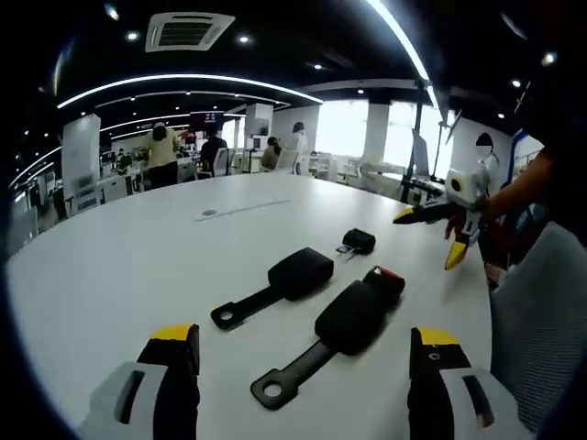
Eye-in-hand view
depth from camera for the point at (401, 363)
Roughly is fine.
14 cm.
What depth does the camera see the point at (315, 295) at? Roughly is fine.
23 cm.
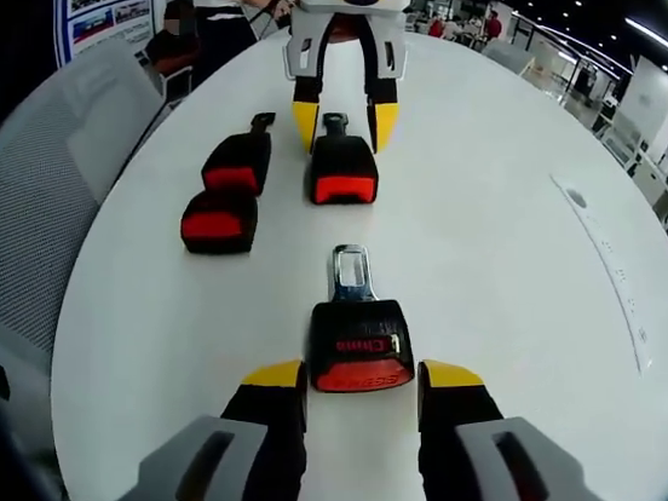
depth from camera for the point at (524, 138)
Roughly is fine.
33 cm.
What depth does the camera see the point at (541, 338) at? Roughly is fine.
14 cm.
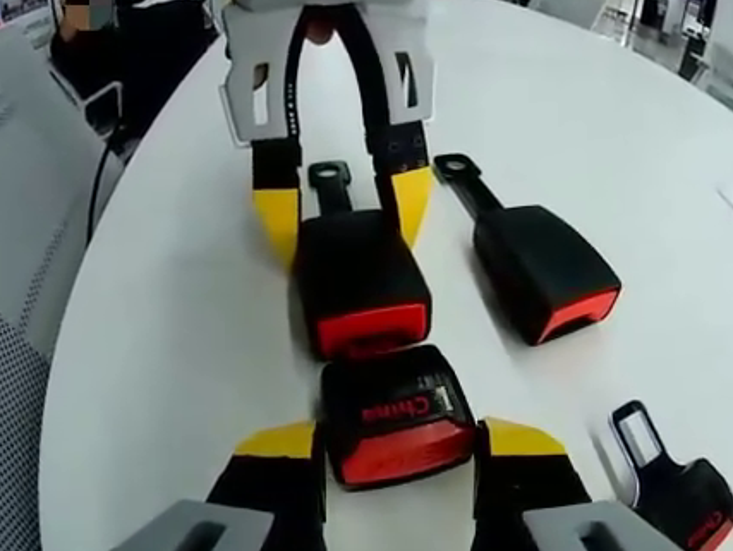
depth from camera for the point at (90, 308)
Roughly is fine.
18 cm.
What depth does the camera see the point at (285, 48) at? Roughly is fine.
13 cm.
